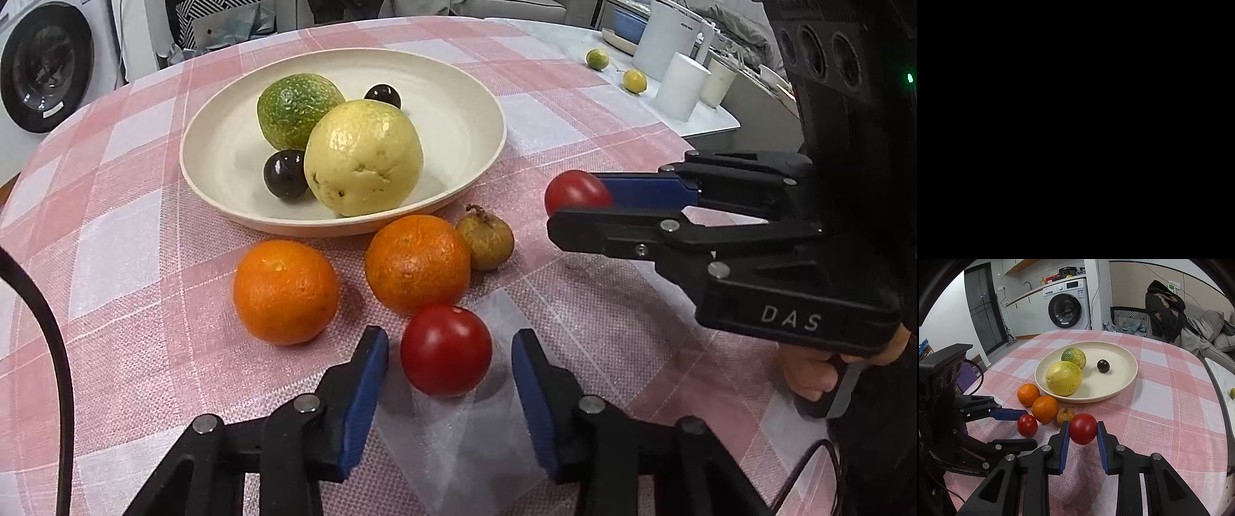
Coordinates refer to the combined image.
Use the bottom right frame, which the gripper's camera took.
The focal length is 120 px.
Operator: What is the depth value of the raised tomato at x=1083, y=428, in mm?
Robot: about 104 mm
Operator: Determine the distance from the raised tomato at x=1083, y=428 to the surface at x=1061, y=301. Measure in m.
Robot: about 1.562 m
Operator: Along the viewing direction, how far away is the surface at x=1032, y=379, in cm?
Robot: about 25.9 cm
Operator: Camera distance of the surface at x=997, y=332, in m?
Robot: about 1.669 m
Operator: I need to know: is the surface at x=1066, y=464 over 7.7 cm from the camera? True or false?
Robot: true
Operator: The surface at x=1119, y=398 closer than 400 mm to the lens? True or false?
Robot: true
